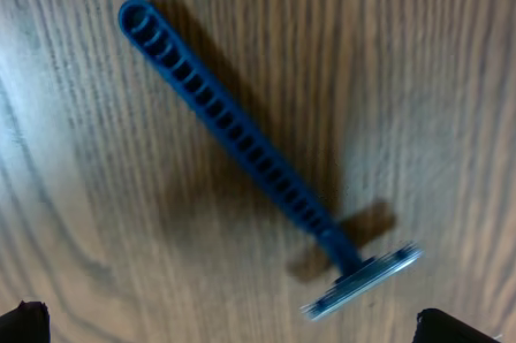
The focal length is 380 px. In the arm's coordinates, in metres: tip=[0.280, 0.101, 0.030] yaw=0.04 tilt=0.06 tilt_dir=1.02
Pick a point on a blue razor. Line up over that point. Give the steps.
Blue razor: pixel (152, 35)
Going straight down, the gripper lands at: (227, 240)
Error right in the picture ≈ -0.019 m
Error up in the picture ≈ 0.068 m
Picture right, in the arm's axes = (cos(yaw), sin(yaw)) = (cos(0.04), sin(0.04)) = (0.999, 0.040)
Picture up, in the arm's axes = (-sin(yaw), cos(yaw)) = (-0.040, 0.999)
Move = error right × picture right + error up × picture up = -0.019 × (0.999, 0.040) + 0.068 × (-0.040, 0.999) = (-0.022, 0.067) m
Goal = tip + move = (0.280, 0.101) + (-0.022, 0.067) = (0.258, 0.168) m
Length of the move = √((-0.022)² + 0.067²) = 0.071 m
Lined up before moving (within 0.02 m)? 0.071 ≥ 0.02, so no
